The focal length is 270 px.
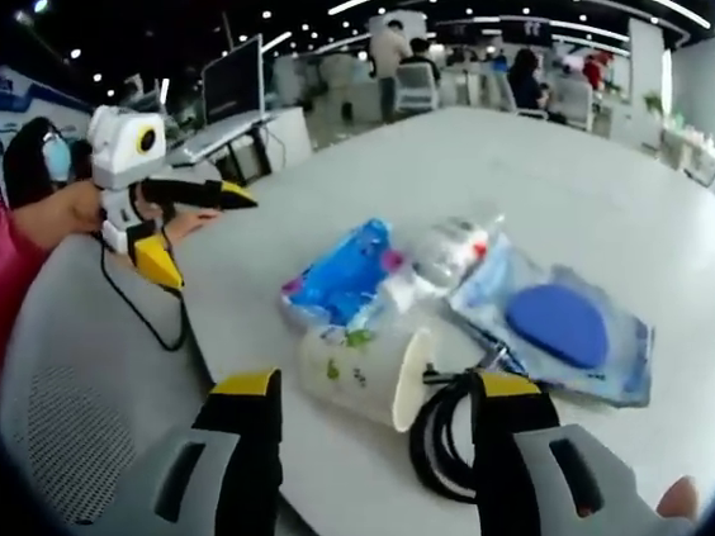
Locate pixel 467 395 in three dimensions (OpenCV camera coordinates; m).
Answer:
(0.082, 0.099, 0.176)

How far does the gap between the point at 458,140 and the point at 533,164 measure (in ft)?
0.736

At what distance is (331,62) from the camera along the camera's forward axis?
12.441ft

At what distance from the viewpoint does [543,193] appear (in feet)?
1.182

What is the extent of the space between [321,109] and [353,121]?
2.372ft

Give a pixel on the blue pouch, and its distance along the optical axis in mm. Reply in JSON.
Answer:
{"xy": [569, 332], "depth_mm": 174}

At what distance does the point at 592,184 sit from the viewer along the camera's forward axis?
0.358m

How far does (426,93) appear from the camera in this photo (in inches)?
88.15

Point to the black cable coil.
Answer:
[440, 444]

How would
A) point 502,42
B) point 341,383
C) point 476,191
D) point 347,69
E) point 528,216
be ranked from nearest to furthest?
point 341,383 < point 528,216 < point 476,191 < point 502,42 < point 347,69

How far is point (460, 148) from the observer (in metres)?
0.550

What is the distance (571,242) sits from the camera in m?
0.266

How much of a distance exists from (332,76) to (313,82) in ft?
1.288

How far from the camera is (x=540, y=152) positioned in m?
0.490

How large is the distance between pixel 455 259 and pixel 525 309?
0.266 feet

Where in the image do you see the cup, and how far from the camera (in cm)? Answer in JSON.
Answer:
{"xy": [363, 375], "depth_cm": 14.8}

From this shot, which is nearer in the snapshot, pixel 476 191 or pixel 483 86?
pixel 476 191

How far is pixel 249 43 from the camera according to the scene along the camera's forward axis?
49.0cm

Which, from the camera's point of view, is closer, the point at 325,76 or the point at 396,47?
the point at 396,47

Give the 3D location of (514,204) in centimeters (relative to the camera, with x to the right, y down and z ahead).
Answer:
(23.6, -9.4, 34.9)
